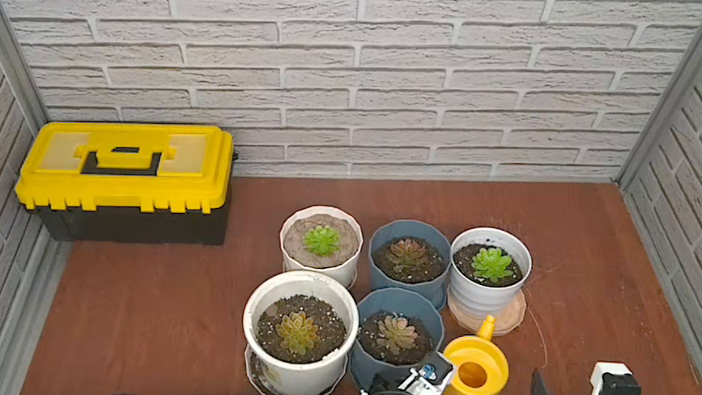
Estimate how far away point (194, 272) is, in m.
1.080
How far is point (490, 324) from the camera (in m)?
0.906
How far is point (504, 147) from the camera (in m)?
1.204
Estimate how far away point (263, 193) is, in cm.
122.1
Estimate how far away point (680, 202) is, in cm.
108.5
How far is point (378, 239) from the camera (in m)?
0.994
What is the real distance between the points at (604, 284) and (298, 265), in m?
0.574
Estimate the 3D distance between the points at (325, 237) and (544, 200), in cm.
53.3
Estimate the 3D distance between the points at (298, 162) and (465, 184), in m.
0.362
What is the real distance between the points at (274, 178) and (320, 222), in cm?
26.8
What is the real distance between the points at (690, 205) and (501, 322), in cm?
41.6
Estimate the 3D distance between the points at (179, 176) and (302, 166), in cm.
31.8
